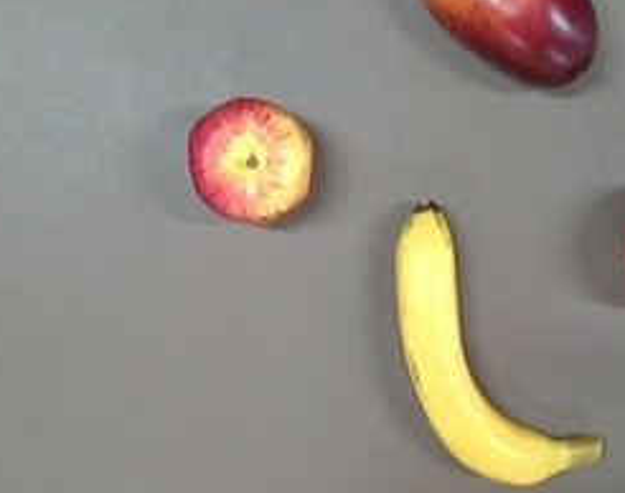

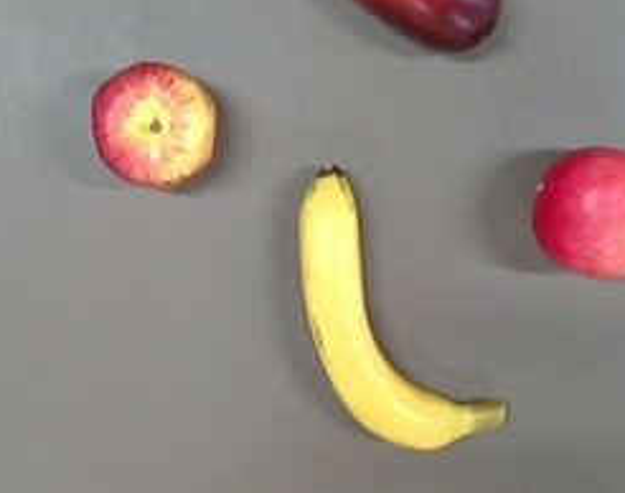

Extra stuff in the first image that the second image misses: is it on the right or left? left
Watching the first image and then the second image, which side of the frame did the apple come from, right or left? right
